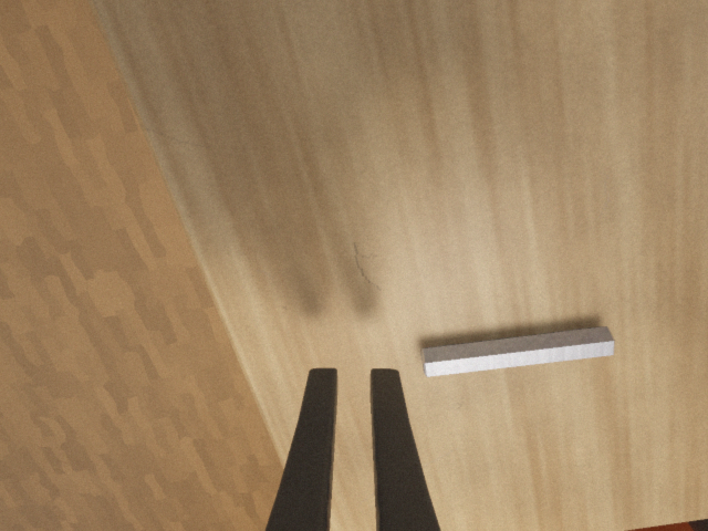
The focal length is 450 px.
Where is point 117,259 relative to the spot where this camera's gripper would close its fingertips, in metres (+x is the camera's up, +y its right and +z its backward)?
(0.037, -0.449, -0.747)

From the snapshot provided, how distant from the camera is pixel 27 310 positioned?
89.0 centimetres

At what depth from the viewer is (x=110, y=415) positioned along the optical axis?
987mm

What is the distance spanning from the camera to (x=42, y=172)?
2.571ft

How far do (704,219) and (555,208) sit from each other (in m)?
0.034

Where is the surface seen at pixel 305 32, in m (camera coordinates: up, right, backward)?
(0.047, -0.010, -0.090)

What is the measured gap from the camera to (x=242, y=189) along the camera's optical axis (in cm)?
10.2

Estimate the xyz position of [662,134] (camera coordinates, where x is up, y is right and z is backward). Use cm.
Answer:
(2.8, 6.5, -9.6)

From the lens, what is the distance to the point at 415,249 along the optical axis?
107mm

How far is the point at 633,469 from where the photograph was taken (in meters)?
0.132

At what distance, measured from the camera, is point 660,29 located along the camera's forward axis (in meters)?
0.089

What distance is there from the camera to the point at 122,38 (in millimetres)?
91

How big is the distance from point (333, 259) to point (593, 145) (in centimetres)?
6.2

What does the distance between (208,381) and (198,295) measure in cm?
20.1

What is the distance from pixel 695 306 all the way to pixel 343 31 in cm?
10.5

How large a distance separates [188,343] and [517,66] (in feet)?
3.029

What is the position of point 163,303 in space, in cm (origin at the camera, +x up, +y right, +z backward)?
(-7.5, -37.8, -87.9)

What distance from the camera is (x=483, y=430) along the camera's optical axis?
0.127m

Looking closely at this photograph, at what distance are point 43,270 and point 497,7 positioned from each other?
39.13 inches
